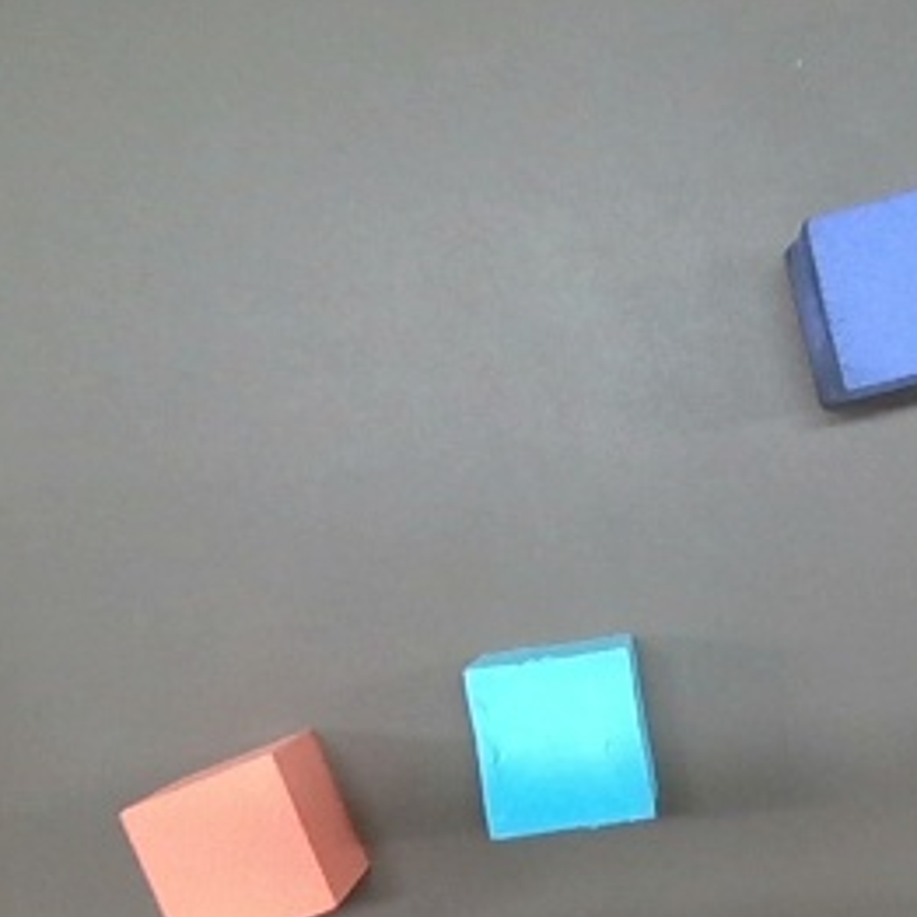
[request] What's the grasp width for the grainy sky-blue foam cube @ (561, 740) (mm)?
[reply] The grainy sky-blue foam cube @ (561, 740) is approximately 58 mm in width.
